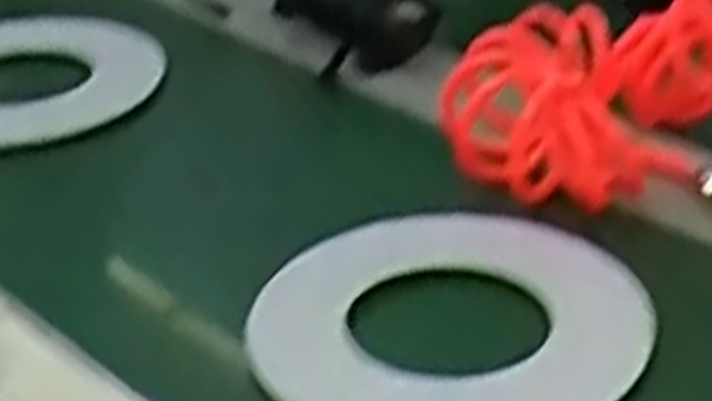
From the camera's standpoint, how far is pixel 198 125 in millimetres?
941

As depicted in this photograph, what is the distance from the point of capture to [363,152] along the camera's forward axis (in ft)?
3.206

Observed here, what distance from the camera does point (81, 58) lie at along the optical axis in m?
0.936

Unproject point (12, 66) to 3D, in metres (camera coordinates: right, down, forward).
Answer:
(-0.224, -0.088, 0.925)

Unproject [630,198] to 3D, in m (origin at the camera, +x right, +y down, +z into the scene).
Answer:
(0.151, -0.001, 0.776)

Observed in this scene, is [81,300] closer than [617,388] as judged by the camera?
No

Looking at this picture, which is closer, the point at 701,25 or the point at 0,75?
the point at 701,25

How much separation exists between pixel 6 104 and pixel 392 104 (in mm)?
253

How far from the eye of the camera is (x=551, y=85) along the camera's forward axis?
769mm

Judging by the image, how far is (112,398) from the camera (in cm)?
61.9

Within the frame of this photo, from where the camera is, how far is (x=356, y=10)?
95.6 centimetres

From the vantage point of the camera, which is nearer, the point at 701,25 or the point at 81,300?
the point at 701,25

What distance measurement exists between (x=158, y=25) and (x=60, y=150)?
0.108 metres

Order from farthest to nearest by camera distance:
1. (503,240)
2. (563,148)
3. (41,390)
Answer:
(563,148) → (503,240) → (41,390)

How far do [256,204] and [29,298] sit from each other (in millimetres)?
164

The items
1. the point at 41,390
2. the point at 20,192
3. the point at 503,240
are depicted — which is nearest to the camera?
the point at 41,390

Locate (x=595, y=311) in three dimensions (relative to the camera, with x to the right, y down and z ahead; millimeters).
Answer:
(114, 53, 666)

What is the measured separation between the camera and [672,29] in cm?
81.9

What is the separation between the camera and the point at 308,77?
3.086 ft

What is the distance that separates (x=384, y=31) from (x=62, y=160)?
227 millimetres

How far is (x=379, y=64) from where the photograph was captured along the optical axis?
93.7cm

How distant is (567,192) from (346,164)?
0.222 meters

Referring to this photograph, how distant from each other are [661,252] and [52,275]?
1.344ft
